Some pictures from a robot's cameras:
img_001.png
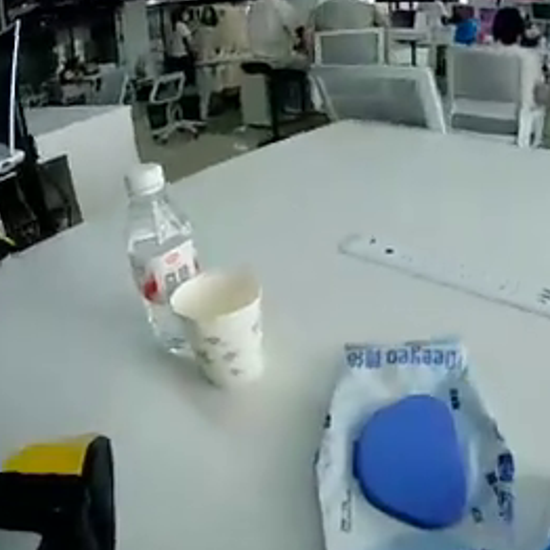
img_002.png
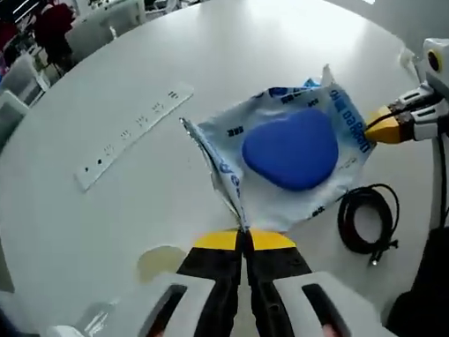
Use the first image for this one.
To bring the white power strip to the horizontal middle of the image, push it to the left.
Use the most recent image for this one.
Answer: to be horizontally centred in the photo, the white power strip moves right.
